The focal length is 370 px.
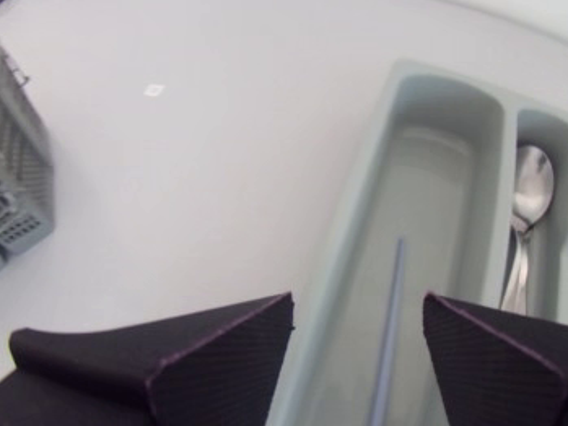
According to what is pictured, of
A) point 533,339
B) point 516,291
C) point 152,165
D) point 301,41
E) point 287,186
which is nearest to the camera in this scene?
point 533,339

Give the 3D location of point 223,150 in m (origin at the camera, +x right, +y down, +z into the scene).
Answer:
(-0.048, -0.048, 0.284)

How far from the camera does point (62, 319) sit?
0.228 meters

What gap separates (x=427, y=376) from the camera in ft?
0.608

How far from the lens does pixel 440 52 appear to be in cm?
32.5

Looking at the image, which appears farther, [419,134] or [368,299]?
[419,134]

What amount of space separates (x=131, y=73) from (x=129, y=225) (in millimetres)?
185

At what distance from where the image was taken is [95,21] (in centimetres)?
43.1

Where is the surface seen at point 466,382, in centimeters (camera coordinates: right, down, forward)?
(4.4, 4.4, 7.9)

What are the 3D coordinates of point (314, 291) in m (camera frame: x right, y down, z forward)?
(0.014, 0.037, 0.171)

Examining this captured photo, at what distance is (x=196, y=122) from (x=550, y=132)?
28.0 cm

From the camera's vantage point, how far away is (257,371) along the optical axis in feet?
0.320

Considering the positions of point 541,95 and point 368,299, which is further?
point 541,95

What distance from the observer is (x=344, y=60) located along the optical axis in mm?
326

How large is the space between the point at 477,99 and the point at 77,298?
31.8 centimetres

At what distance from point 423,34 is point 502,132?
0.200m

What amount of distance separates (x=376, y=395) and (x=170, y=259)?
0.513ft

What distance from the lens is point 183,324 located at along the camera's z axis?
0.277 feet

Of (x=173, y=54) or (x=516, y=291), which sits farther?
(x=173, y=54)

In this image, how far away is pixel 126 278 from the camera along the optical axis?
23.9 centimetres

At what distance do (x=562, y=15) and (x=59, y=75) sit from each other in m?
0.638

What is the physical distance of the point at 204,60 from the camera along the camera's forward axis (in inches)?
13.60

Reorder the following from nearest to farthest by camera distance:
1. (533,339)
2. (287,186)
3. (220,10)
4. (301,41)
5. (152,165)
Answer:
(533,339), (287,186), (152,165), (301,41), (220,10)
